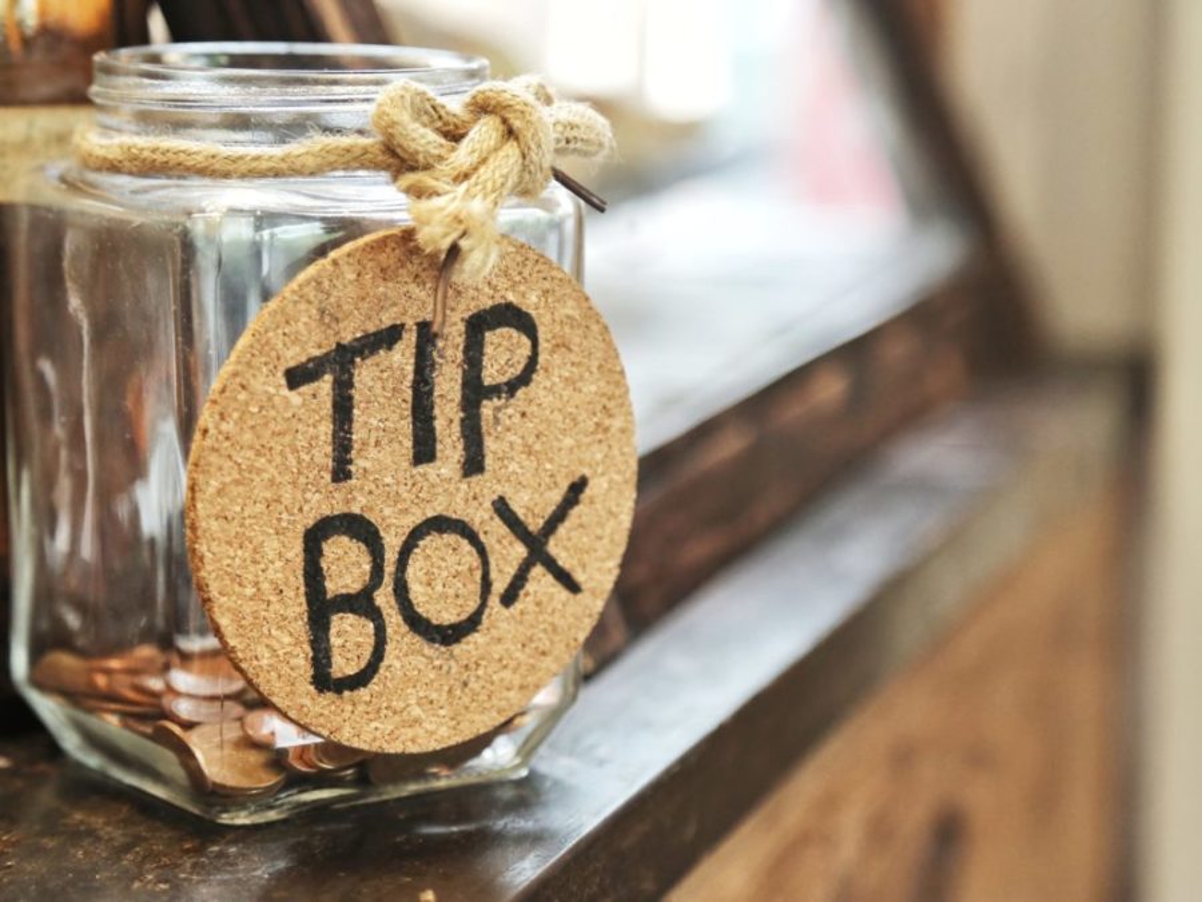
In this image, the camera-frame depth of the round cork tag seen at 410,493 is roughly 429 millimeters.
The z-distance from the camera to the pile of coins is 437 millimeters.
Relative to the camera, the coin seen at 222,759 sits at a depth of 437 millimeters.
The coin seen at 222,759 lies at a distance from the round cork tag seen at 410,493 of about 61 millimeters.
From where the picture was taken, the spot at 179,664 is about 438 millimeters away.
